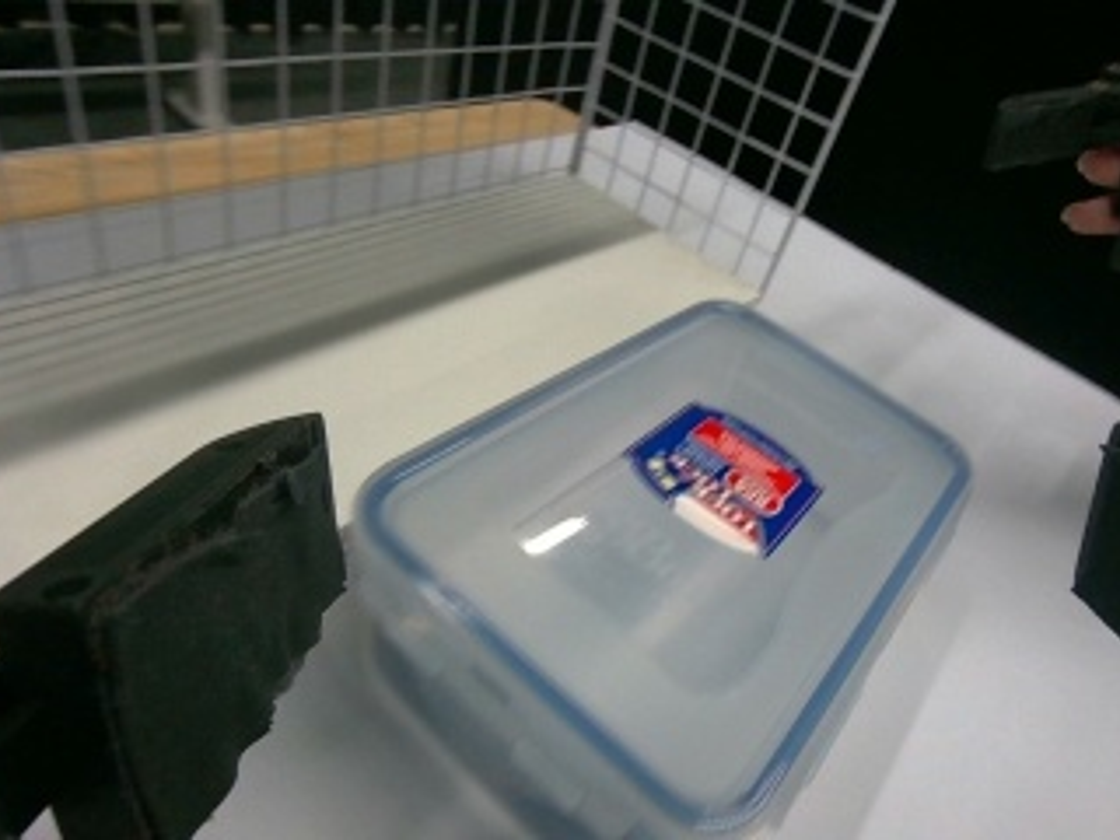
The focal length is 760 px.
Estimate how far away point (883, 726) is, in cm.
26.0
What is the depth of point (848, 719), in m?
0.26
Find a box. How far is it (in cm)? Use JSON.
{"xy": [645, 551], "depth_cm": 20.0}
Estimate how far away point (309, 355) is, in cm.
29.6
